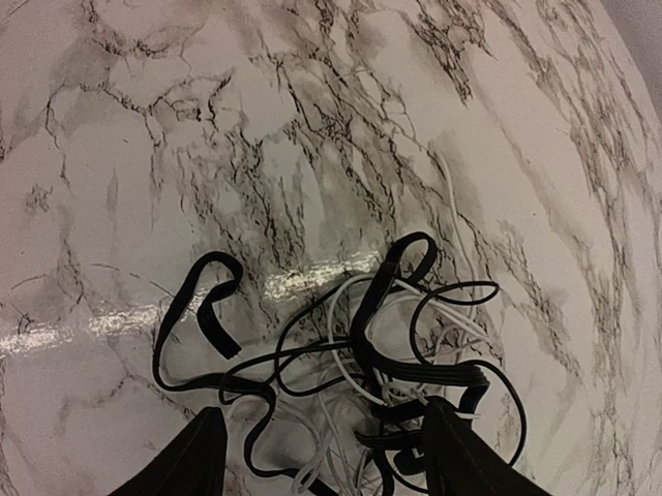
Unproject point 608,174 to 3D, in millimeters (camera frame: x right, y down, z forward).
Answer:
(228, -57, 217)

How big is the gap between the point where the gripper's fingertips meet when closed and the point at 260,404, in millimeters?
60

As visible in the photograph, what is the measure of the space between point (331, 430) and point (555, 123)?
0.244 m

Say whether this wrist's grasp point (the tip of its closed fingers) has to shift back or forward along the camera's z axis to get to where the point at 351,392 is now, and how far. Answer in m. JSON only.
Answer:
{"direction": "forward", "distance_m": 0.059}

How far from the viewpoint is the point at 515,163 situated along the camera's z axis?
0.191 m

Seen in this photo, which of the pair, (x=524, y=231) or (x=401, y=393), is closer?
(x=401, y=393)

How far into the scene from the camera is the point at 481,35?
0.203 meters

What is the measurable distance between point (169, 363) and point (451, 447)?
11.6 cm

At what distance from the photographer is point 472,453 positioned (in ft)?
0.212

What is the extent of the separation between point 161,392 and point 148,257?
0.193ft

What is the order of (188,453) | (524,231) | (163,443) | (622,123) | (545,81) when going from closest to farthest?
(188,453), (163,443), (524,231), (545,81), (622,123)

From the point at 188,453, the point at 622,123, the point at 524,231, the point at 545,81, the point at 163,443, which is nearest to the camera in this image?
the point at 188,453

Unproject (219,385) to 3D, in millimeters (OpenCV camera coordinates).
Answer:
(-44, 60, 139)

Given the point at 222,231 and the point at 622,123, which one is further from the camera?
the point at 622,123

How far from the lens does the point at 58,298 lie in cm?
12.9

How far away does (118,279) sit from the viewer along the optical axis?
13.7cm

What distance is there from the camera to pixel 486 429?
165 millimetres

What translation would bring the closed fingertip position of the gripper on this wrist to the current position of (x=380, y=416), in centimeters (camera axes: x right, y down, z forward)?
(2.3, 2.0, 4.4)

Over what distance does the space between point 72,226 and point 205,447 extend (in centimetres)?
11.8

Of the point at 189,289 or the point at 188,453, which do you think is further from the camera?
the point at 189,289

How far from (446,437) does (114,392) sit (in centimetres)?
13.5

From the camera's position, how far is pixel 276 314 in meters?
0.151

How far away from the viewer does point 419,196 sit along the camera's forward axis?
0.173 meters

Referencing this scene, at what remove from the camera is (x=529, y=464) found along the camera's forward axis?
6.67 inches

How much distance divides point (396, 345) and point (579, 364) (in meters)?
0.143

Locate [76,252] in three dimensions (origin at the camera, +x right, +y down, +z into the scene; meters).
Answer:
(-0.111, 0.003, 0.134)

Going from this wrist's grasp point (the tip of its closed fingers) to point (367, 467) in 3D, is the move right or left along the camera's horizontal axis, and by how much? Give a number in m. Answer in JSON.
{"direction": "right", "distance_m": 0.021}
